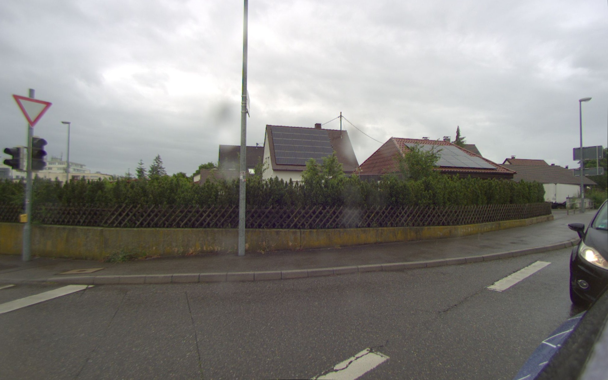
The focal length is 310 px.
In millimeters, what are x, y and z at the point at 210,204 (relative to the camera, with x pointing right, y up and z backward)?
(-2328, -455, -8170)

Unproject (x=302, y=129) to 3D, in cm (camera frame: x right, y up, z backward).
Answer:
(28, 597, -3431)

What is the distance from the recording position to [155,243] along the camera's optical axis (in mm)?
7880

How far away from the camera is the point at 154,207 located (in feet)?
26.3

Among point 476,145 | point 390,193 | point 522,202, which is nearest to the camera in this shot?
point 390,193

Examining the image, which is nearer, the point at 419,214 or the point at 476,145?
the point at 419,214

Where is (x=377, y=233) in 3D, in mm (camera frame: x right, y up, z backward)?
(2129, -1236, -8567)

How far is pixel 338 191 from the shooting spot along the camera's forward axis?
8.44 meters

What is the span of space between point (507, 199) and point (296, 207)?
29.4 ft

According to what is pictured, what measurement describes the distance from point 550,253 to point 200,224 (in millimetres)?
8489

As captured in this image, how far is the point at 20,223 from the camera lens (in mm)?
8881

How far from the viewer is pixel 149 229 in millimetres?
7896

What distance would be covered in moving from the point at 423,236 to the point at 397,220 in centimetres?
83

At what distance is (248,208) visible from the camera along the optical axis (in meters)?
7.97

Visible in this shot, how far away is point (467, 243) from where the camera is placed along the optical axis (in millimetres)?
9400

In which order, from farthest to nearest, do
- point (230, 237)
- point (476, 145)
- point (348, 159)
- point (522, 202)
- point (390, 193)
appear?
point (476, 145) → point (348, 159) → point (522, 202) → point (390, 193) → point (230, 237)

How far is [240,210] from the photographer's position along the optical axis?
7.51 meters

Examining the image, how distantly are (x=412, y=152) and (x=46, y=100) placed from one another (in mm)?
13595

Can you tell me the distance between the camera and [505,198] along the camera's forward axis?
38.9 ft

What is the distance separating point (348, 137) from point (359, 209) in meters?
27.8

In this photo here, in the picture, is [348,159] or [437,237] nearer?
[437,237]

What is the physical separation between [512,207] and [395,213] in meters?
6.18

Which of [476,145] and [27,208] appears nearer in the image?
[27,208]
